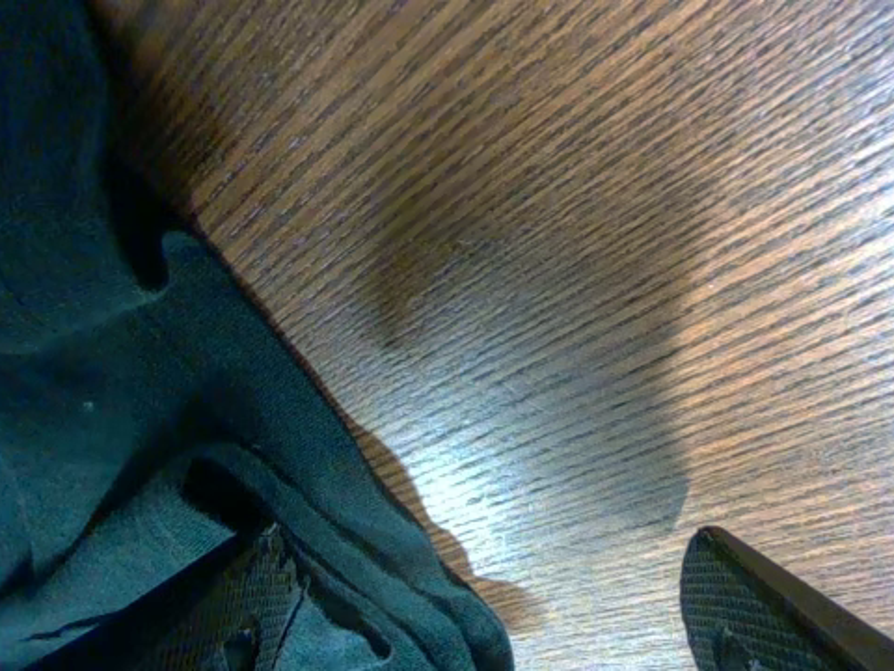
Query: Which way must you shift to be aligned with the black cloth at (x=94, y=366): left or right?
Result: left
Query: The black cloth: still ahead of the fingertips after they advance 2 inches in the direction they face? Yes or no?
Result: No
